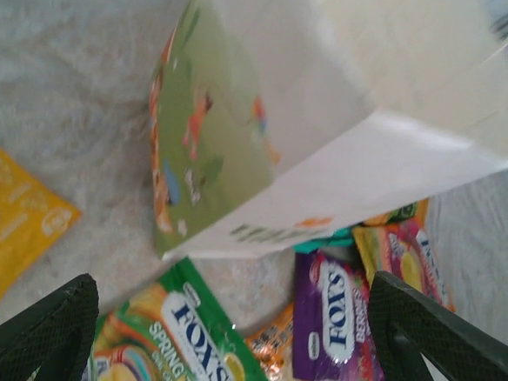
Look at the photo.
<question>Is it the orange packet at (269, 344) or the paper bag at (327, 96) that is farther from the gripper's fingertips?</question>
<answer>the orange packet</answer>
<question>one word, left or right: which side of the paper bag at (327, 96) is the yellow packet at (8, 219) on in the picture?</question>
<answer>left</answer>
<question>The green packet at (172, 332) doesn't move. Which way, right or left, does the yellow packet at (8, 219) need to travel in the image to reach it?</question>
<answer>right</answer>
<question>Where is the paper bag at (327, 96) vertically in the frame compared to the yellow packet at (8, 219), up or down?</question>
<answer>up</answer>
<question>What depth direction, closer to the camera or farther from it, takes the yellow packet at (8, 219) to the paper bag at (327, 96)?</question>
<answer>closer</answer>
